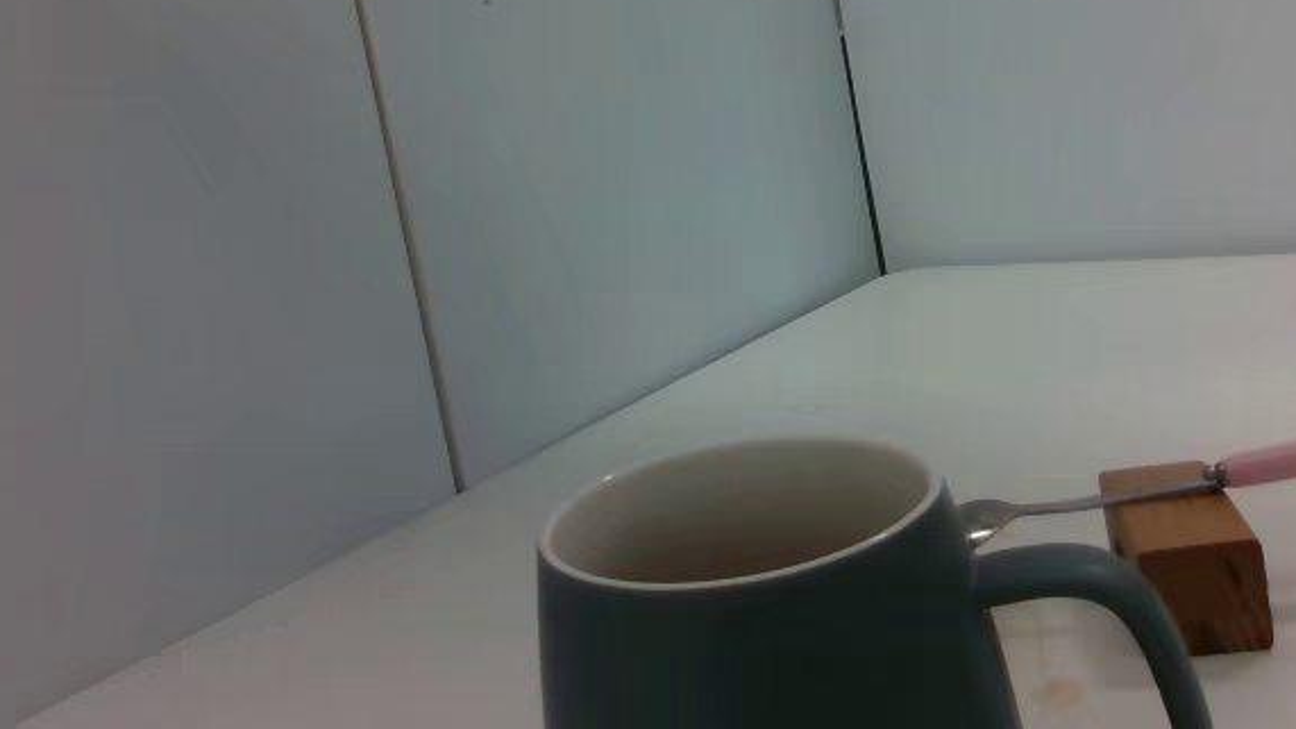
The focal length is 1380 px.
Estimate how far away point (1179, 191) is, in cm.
72.5
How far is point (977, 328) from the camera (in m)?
0.676
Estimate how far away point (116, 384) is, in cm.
47.4
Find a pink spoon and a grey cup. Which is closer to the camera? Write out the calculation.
Pink spoon: pixel (1269, 464), depth ≈ 36.1 cm
Grey cup: pixel (779, 605), depth ≈ 21.3 cm
Compare the depths: 21.3 < 36.1
Answer: grey cup
